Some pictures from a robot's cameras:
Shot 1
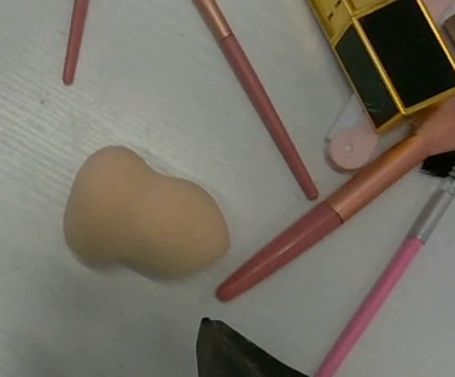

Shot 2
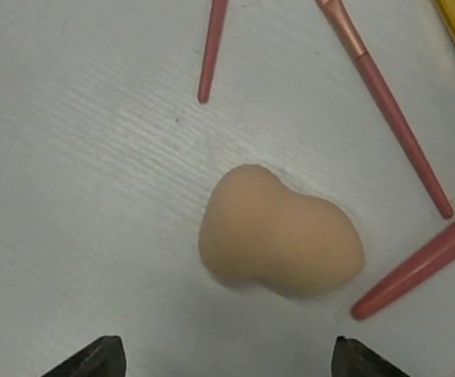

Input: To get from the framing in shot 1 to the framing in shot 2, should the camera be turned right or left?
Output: left
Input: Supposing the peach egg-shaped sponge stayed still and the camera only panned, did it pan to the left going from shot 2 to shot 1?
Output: no
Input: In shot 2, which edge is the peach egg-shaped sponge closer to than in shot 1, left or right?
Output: right
